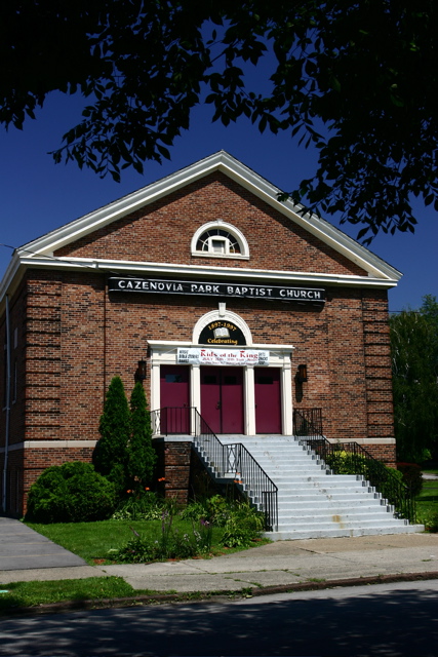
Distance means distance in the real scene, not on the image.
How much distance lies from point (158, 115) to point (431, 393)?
1734 inches

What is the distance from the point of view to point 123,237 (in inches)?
882

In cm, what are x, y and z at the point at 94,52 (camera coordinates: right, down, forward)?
(-111, -246, 684)

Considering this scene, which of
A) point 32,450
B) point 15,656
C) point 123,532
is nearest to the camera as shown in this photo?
point 15,656

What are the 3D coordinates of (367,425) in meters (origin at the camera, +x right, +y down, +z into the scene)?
(4.64, 3.02, 23.89)

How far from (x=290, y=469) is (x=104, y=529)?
5.44m

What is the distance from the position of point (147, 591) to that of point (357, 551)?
5.46 m

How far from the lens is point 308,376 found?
23500 millimetres

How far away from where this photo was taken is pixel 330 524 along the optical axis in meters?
17.1

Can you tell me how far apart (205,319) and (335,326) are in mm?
4349

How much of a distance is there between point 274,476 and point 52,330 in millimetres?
7291

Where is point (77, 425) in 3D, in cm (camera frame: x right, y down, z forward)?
(-389, 266, 2105)

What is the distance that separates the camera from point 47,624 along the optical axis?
862 centimetres

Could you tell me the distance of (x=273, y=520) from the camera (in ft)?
54.6

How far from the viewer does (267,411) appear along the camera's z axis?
23.2 meters

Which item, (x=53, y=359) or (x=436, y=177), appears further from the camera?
(x=53, y=359)

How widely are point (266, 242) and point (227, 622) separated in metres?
16.6

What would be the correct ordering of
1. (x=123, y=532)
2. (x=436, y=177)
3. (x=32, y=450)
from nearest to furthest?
(x=436, y=177)
(x=123, y=532)
(x=32, y=450)

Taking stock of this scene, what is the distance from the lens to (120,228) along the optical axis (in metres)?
22.4

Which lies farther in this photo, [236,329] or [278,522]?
[236,329]

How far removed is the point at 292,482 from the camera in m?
19.0

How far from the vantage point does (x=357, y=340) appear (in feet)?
79.9
